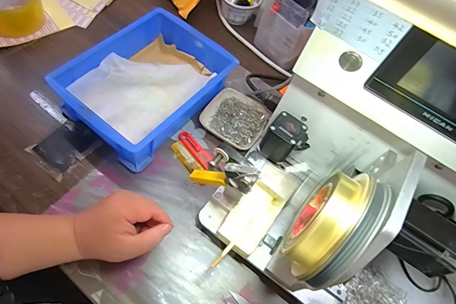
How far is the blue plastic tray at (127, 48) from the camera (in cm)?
50.0
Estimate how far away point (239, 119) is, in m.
0.518
